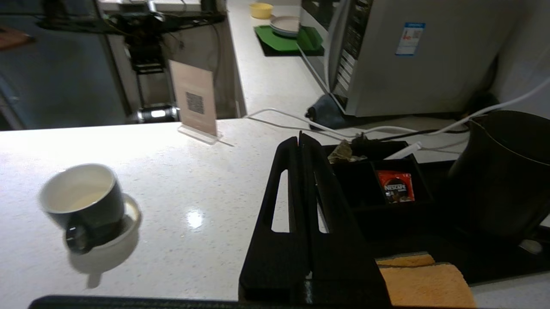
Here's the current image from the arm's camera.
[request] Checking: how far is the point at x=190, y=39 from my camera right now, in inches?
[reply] Approximately 57 in
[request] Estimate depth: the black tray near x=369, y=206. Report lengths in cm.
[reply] Approximately 41 cm
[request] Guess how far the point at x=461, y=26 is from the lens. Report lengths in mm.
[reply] Approximately 588 mm
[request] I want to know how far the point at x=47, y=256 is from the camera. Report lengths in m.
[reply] Approximately 0.39 m
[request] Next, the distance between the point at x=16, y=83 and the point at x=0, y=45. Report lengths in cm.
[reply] Approximately 50 cm
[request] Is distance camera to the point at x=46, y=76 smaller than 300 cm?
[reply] Yes
